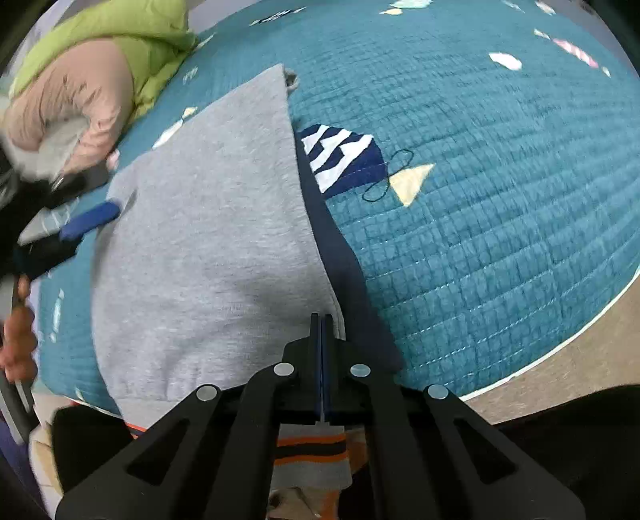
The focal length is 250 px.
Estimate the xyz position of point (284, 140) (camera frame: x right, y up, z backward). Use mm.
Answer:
(-23, 77, -145)

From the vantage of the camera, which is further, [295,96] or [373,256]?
[295,96]

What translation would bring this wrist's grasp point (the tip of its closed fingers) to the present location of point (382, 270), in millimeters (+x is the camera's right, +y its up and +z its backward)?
(33, 31, -5)

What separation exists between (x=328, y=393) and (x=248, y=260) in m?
0.089

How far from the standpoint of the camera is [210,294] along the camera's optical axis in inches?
5.50

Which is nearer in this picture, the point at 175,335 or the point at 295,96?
the point at 175,335

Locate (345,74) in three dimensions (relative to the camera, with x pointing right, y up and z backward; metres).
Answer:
(0.026, 0.186, -0.195)

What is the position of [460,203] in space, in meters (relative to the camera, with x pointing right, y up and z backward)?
(0.084, 0.034, -0.128)

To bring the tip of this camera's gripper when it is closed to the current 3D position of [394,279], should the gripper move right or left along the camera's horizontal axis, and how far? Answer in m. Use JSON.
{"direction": "right", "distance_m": 0.040}

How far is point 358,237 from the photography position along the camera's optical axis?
14.3 cm

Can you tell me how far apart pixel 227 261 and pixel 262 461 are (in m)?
0.115

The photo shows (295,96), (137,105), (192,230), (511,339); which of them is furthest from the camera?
(137,105)

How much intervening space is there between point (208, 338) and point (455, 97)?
257mm

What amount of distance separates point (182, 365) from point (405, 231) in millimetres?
168

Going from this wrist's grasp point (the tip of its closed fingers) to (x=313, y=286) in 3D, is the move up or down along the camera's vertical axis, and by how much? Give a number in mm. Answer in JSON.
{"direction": "up", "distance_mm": 24}

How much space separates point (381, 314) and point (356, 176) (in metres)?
0.089

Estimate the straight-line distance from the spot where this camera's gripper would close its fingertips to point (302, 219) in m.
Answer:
0.061

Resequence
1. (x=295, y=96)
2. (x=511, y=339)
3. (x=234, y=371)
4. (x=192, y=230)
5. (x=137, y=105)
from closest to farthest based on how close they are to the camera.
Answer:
(x=511, y=339)
(x=234, y=371)
(x=192, y=230)
(x=295, y=96)
(x=137, y=105)

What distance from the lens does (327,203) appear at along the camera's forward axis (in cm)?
15.7

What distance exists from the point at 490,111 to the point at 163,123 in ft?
1.518

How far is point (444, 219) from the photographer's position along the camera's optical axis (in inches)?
5.08

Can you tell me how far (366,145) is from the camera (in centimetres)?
16.0

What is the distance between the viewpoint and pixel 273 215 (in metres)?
0.139

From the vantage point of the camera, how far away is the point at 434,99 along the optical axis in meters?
0.154

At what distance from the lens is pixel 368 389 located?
69mm

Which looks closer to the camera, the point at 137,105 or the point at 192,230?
the point at 192,230

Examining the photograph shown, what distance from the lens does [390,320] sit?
12.4cm
